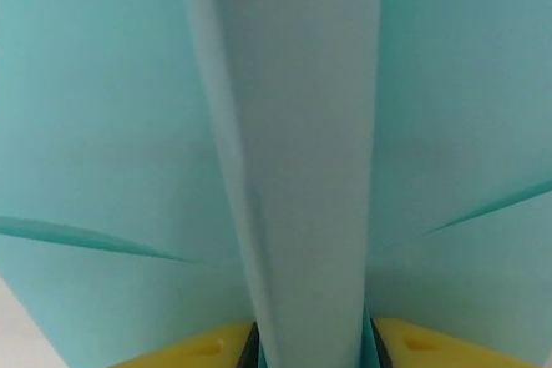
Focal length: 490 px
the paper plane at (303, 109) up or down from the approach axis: up
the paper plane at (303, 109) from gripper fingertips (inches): 1.8
